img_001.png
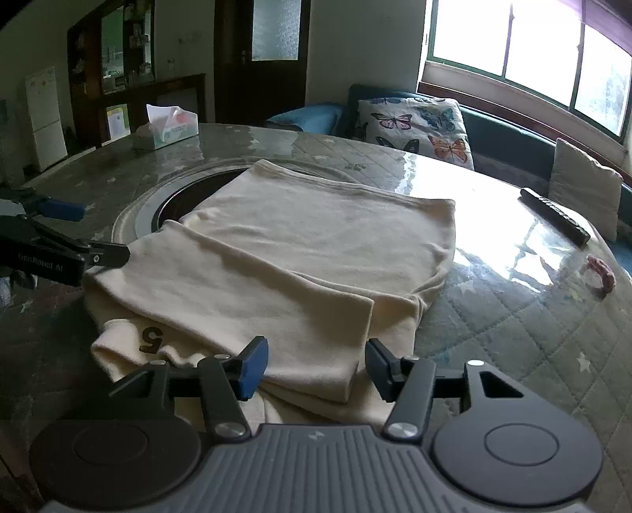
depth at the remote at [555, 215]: 0.38 m.
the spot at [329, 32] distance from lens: 1.49 m.
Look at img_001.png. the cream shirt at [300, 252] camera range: 0.26 m.
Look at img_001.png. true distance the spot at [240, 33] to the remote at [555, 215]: 2.69 m.
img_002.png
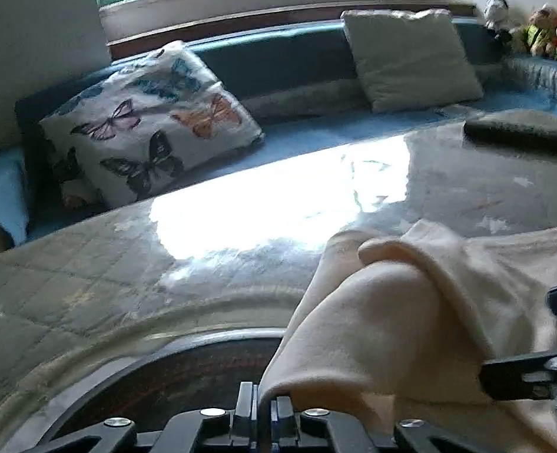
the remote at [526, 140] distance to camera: 0.45 m.
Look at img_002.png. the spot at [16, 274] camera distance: 0.34 m.
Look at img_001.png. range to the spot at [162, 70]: 2.02 m.
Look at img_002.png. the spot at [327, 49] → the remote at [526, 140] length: 1.44 m.
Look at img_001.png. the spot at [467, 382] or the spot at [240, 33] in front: The spot at [467, 382].
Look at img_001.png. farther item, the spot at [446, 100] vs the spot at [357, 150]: The spot at [446, 100].
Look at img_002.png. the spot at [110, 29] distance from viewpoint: 2.02 m.
